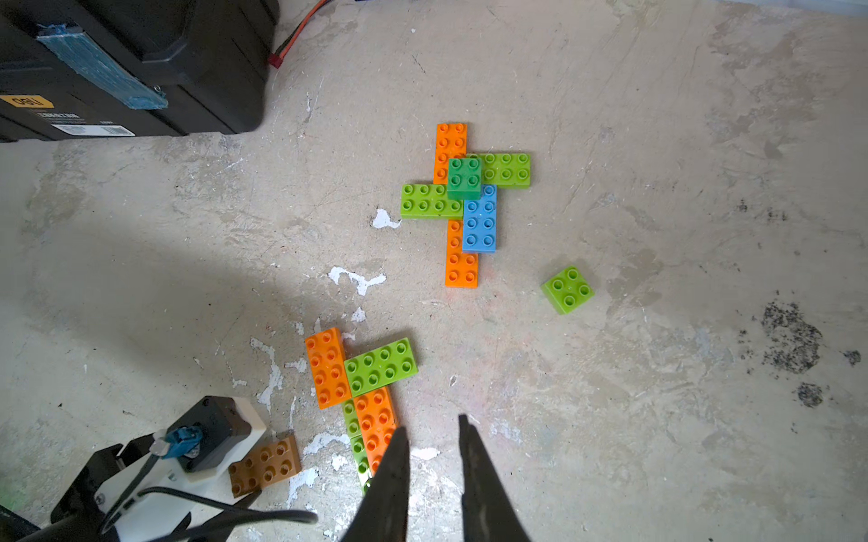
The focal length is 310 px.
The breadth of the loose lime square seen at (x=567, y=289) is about 0.037 meters.
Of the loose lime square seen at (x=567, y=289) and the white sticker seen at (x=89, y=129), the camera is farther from the white sticker.
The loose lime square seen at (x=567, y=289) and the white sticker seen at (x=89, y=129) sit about 0.568 meters from each other.
